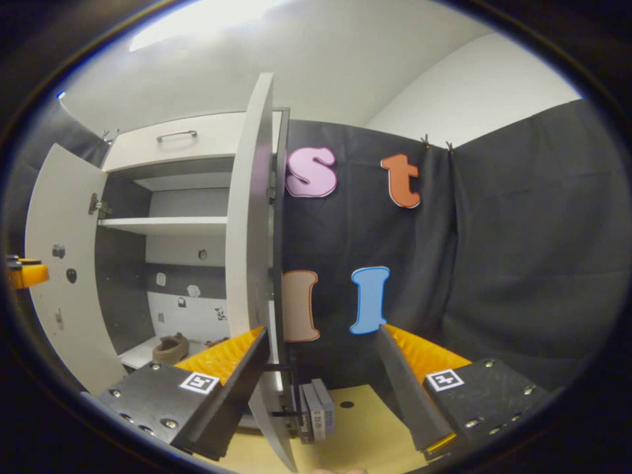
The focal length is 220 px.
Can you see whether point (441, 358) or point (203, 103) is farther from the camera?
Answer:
The more distant is point (203, 103).
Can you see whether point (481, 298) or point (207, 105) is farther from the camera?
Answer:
The more distant is point (207, 105).
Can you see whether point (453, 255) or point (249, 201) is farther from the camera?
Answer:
The more distant is point (453, 255).
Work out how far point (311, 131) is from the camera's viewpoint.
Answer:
76.4 cm from the camera.
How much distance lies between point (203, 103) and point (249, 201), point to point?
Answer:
About 223.7 cm, straight-line.
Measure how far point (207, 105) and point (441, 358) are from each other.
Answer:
My estimate is 241.2 cm.
